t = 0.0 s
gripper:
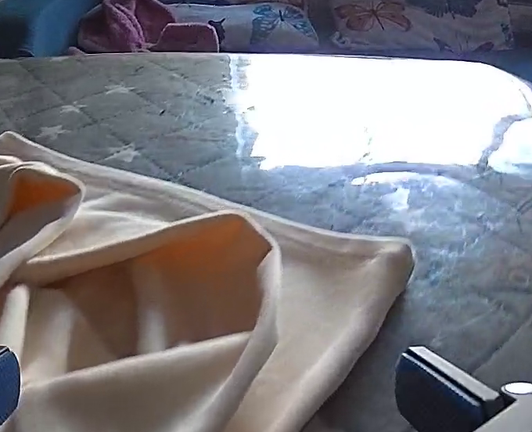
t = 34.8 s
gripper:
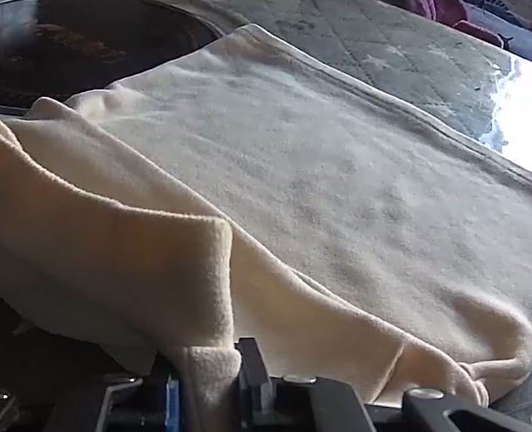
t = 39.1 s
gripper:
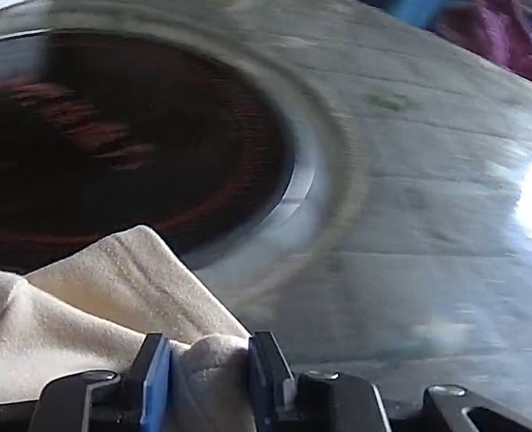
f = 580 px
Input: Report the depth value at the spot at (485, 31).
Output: 126.6 cm
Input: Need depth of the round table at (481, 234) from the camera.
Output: 26.6 cm
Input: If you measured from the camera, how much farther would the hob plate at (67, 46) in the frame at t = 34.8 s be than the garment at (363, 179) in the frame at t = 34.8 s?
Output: 9.2 cm
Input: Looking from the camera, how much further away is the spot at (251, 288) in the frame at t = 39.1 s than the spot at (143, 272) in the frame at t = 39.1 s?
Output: 3.1 cm
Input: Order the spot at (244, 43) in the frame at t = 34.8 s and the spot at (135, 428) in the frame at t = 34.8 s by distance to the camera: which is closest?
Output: the spot at (135, 428) in the frame at t = 34.8 s
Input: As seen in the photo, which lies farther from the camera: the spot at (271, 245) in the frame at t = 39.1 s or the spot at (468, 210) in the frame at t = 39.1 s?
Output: the spot at (468, 210) in the frame at t = 39.1 s
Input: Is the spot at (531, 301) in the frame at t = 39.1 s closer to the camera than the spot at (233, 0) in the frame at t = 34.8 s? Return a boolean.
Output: true
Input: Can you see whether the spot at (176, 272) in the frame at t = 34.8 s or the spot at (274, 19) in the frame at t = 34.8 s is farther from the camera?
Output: the spot at (274, 19) in the frame at t = 34.8 s
